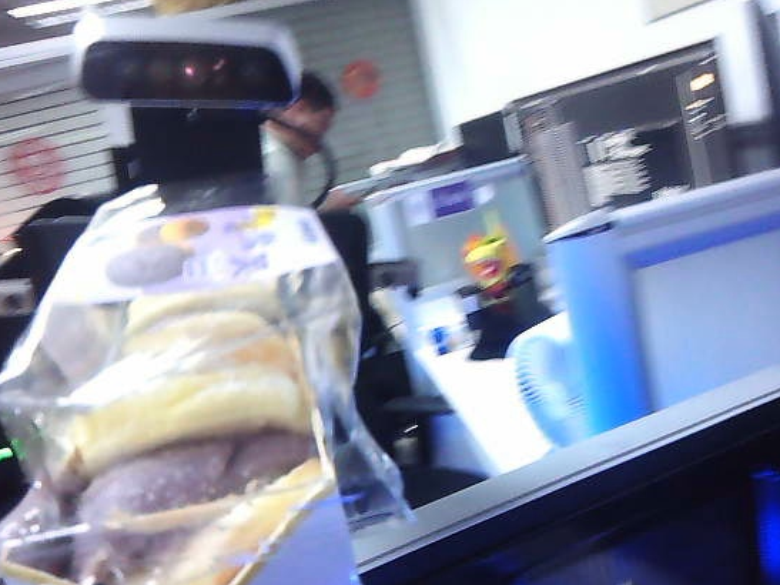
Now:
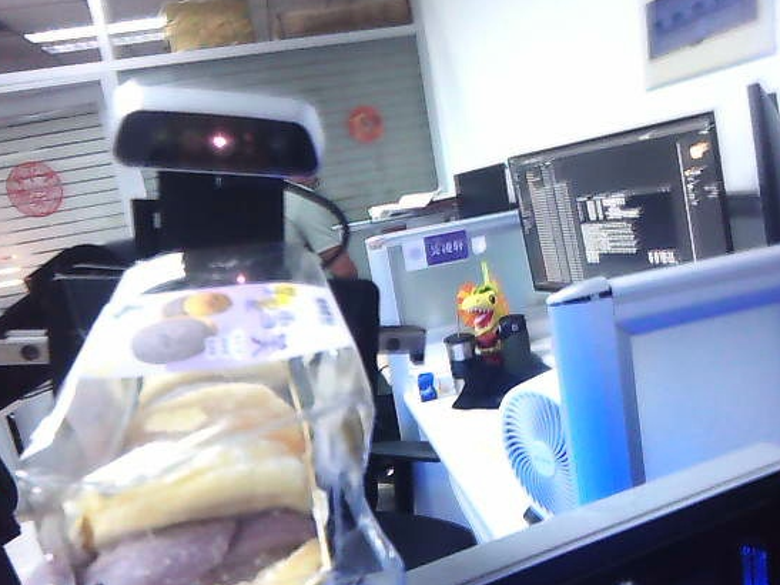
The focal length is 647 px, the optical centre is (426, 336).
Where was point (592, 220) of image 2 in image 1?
[593, 162]
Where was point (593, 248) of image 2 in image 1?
[598, 191]
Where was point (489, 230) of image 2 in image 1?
[493, 179]
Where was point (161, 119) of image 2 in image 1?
[125, 50]
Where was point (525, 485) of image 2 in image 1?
[540, 428]
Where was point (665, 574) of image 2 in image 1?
[678, 499]
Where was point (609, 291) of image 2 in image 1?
[612, 224]
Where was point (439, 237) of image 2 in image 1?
[443, 189]
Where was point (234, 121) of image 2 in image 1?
[202, 50]
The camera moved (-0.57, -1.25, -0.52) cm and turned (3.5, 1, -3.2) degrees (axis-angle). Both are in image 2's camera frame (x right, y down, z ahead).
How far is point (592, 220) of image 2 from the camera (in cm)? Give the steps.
Same point in image 1: (593, 162)
Lens distortion: small
Corrected for the turn = (593, 162) rotated by (-3.5, -1, 3.2) degrees = (587, 213)
Shift in y = 213 - 220 = -7 px, too small to triangulate
Depth by eye ≈ 139.1 cm
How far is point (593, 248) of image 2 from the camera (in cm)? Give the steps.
Same point in image 1: (598, 191)
Lens distortion: small
Corrected for the turn = (598, 191) rotated by (-3.5, -1, 3.2) degrees = (591, 242)
Shift in y = 242 - 248 = -6 px, too small to triangulate
Depth by eye ≈ 140.9 cm
